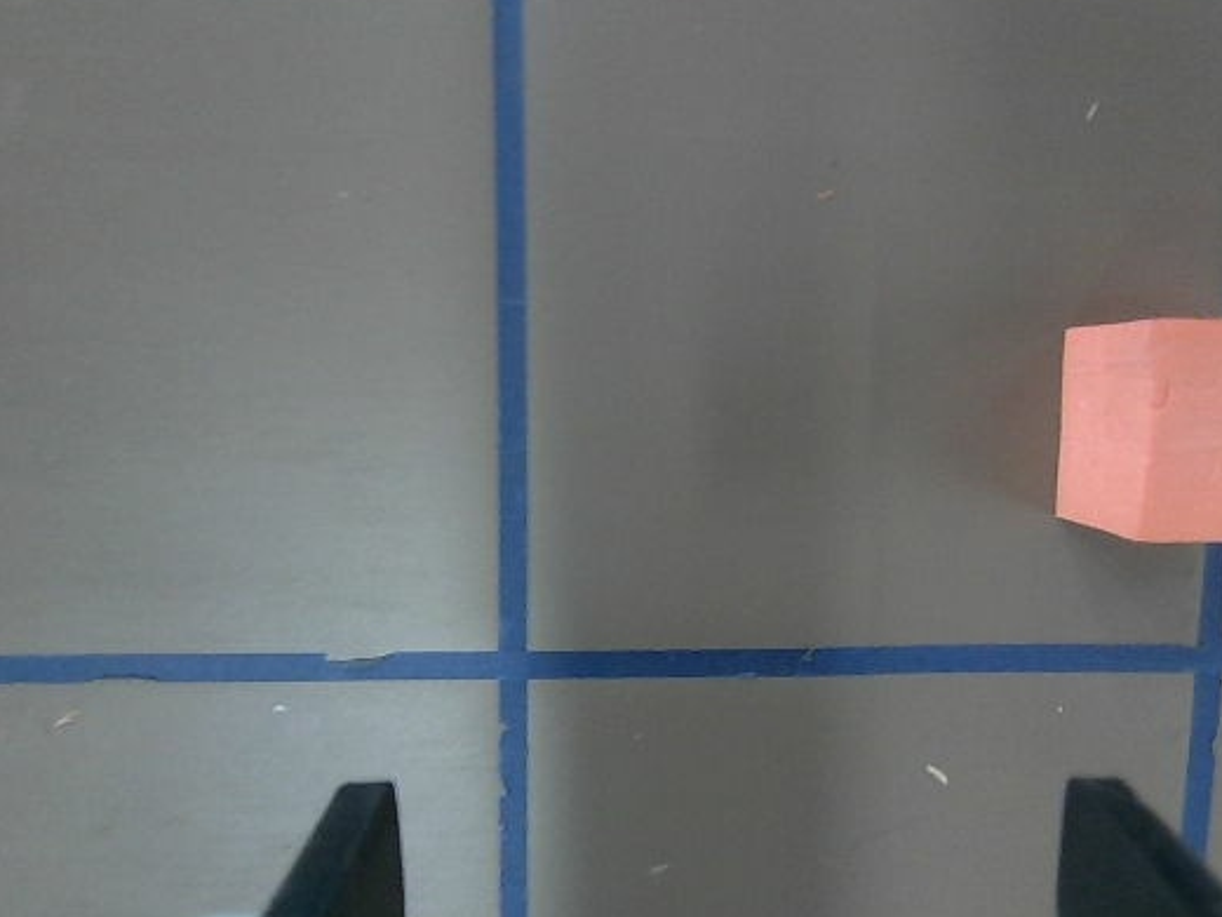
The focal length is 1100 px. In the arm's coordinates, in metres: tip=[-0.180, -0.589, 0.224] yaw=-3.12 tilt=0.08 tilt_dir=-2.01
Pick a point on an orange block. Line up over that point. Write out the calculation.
Orange block: at (1202, 424)
Where the gripper would land: (676, 571)
Gap right in the image ≈ 0.146 m
Gap up in the image ≈ 0.049 m
Image right, in the arm's axes = (cos(yaw), sin(yaw)) = (cos(-3.12), sin(-3.12)) = (-1.000, -0.022)
Image up, in the arm's axes = (-sin(yaw), cos(yaw)) = (0.022, -1.000)
Move = gap right · image right + gap up · image up = 0.146 · (-1.000, -0.022) + 0.049 · (0.022, -1.000) = (-0.145, -0.052) m
Goal = tip + move = (-0.180, -0.589) + (-0.145, -0.052) = (-0.325, -0.641) m
Length of the move = √((-0.145)² + (-0.052)²) = 0.154 m
Lined up before moving (within 0.02 m)? 0.154 ≥ 0.02, so no
